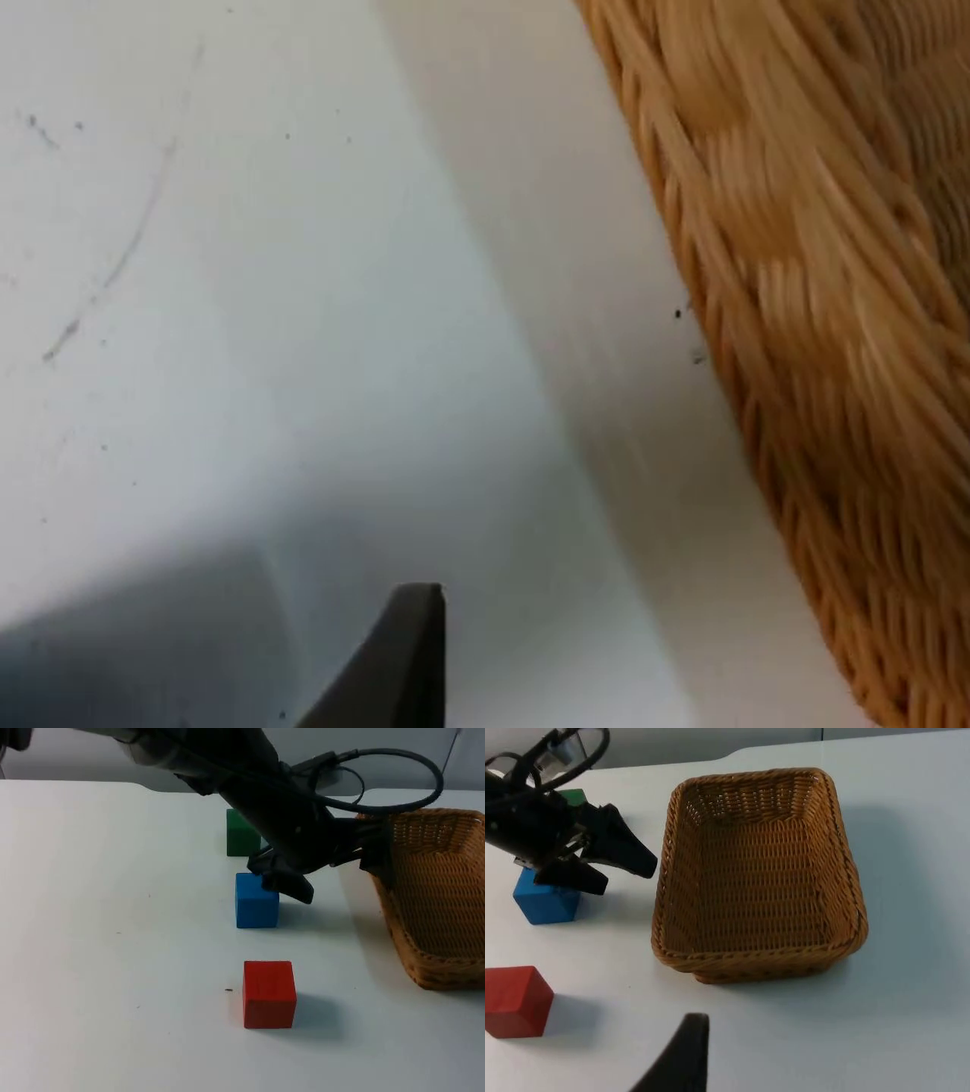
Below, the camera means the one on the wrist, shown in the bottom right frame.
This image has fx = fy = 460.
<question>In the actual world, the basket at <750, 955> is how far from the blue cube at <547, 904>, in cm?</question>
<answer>25.3</answer>
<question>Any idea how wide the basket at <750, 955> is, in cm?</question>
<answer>19.7</answer>
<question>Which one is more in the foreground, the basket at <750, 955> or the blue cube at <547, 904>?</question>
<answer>basket</answer>
